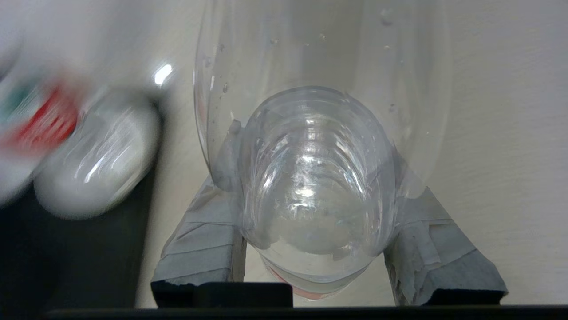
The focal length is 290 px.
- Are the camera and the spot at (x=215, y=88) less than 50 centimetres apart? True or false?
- true
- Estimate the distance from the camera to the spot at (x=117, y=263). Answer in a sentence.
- Its depth is about 23.8 centimetres.
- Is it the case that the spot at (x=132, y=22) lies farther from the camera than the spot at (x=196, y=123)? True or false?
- true
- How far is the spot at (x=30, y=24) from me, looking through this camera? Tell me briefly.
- 32.8 centimetres or so.
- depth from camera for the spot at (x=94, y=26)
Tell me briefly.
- 32.4 centimetres from the camera.
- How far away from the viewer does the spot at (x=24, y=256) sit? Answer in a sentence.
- The camera is 24.5 centimetres from the spot at (x=24, y=256).
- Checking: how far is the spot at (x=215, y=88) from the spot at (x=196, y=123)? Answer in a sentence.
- It's about 4.1 centimetres.
